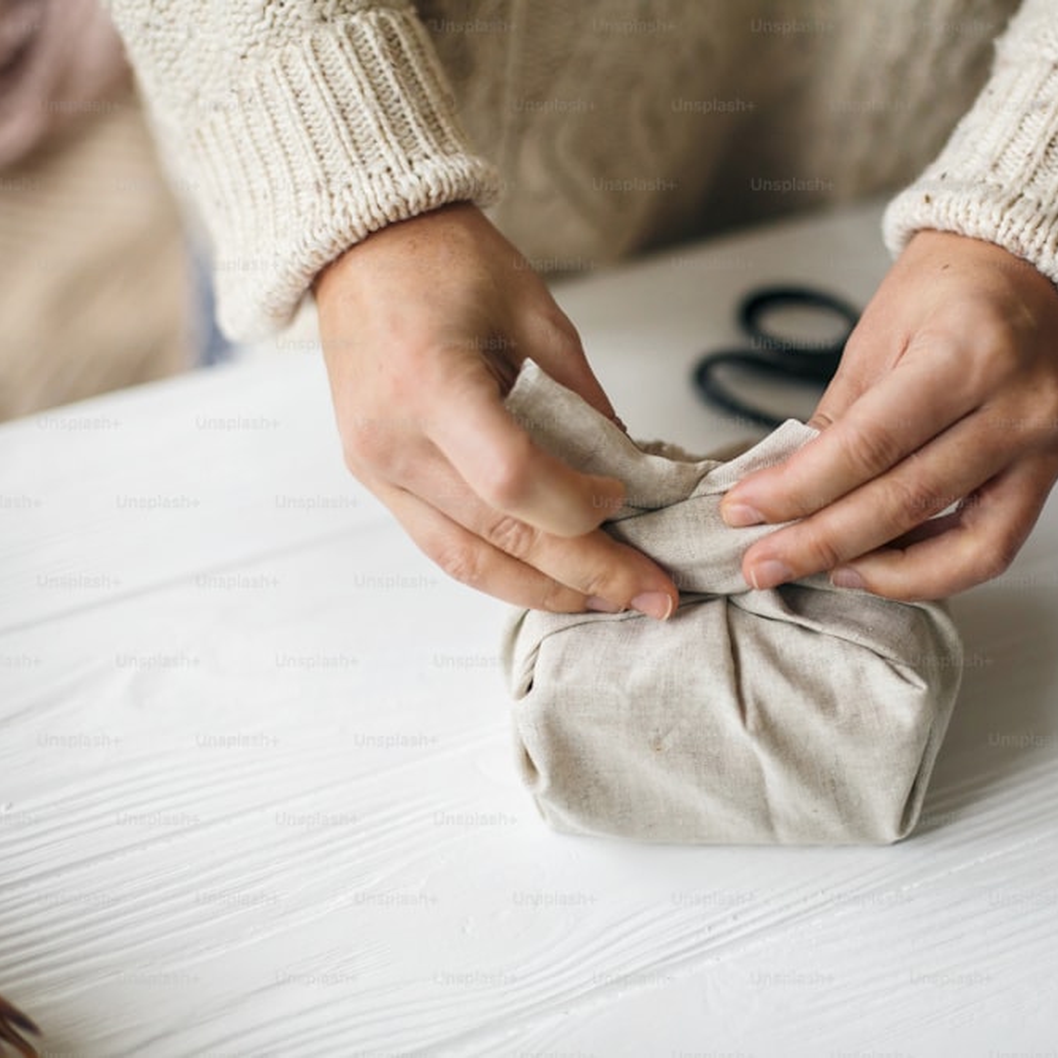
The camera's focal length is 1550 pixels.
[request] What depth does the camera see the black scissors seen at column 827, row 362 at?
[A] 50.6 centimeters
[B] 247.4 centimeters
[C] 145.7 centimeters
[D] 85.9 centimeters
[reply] A
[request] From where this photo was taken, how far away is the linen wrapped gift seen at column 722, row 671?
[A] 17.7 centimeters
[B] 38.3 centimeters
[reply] B
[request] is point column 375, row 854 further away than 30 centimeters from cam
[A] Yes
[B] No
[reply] A
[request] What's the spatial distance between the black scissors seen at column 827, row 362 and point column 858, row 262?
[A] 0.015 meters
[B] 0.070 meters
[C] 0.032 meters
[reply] B
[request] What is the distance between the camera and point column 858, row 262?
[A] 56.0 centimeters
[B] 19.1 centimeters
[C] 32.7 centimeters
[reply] A
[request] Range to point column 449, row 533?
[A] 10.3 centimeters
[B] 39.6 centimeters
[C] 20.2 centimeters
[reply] B
